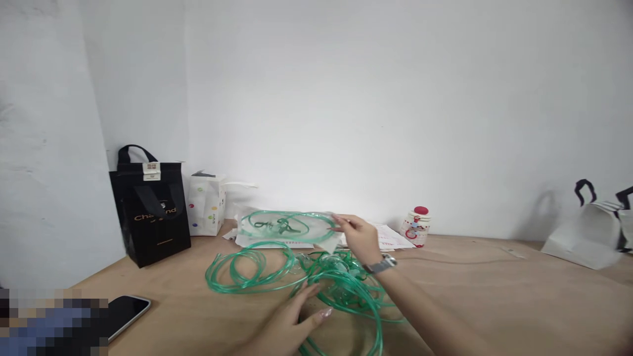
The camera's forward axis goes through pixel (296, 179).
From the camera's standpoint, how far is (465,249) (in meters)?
0.565

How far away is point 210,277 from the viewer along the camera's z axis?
1.170 feet

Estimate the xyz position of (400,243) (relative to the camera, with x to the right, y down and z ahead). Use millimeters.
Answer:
(340, 278, 509)

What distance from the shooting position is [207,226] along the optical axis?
50.8cm

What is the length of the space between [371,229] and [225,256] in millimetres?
376

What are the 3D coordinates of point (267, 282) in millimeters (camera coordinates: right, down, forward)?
(-65, 311, 354)

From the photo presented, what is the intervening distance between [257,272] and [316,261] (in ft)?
0.485

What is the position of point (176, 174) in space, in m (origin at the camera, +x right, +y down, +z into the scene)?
(-0.297, -0.015, 0.387)

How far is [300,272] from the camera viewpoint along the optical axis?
1.297 ft

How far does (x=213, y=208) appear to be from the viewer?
50.2 cm

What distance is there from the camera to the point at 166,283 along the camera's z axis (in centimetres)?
33.2

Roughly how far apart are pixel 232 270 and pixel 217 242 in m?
0.144

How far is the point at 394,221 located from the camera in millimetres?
659

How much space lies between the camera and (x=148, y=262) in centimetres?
37.4

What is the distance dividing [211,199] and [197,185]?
0.234 feet

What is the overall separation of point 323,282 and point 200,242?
38.9 centimetres

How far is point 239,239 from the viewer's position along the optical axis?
475 mm
